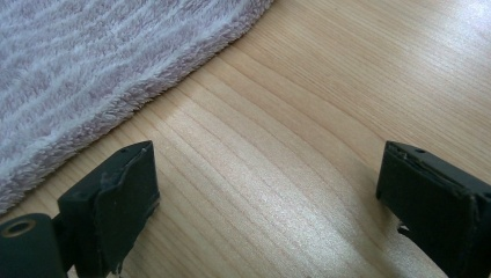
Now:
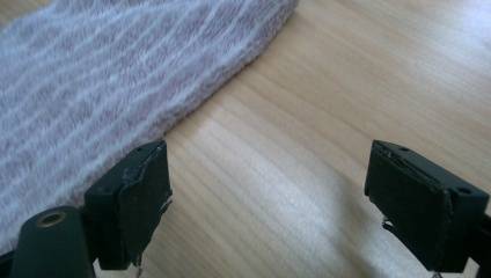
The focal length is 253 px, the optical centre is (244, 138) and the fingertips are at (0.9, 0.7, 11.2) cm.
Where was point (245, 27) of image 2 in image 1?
[230, 1]
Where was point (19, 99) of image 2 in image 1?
out of view
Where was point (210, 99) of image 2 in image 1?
[188, 76]
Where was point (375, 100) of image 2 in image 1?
[368, 84]
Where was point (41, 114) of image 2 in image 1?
out of view
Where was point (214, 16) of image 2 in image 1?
out of view
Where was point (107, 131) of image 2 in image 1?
[65, 105]
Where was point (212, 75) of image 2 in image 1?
[191, 50]
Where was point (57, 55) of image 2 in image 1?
[14, 21]
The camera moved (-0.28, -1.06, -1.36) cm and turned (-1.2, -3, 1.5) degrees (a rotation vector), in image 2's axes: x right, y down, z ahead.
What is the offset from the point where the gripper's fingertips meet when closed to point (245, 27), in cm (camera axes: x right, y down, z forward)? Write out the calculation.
Same point in image 1: (230, 1)
Lens distortion: small
Without the rotation = (230, 1) rotated by (1.2, 3, -1.5) degrees = (239, -5)
Disparity in y = -5 - 27 = -32 px
Pixels from centre = -5 - 138 = -143 px
Depth = (focal length * move down - pixels from centre * move ahead) / disparity = (253 * (-1.06) - (-143) * (-1.36)) / (-32) = (-268.18 - 194.48) / (-32) = -462.66 / (-32) = 14.5 cm
Right of the camera = (x - centre x) * depth / focal length = (245 - 244) * 14.5 / 253 = 0.1 cm
Down from the camera = (y - centre y) * depth / focal length = (27 - 138) * 14.5 / 253 = -6.4 cm
Offset = (right, down, depth) - fingertips = (0.1, -6.4, 14.5) - (0.9, 0.7, 11.2) = (-0.8, -7.1, 3.3) cm
Between the fingers? no
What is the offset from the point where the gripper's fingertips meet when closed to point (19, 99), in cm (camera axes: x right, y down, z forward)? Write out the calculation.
Same point in image 1: out of view, so can't triangulate
Depth by eye: about 13.4 cm
Right of the camera: about -12.1 cm
Down from the camera: about -2.1 cm
Offset = (right, down, depth) - fingertips = (-12.1, -2.1, 13.4) - (0.9, 0.7, 11.2) = (-13.0, -2.8, 2.2) cm
Between the fingers? no
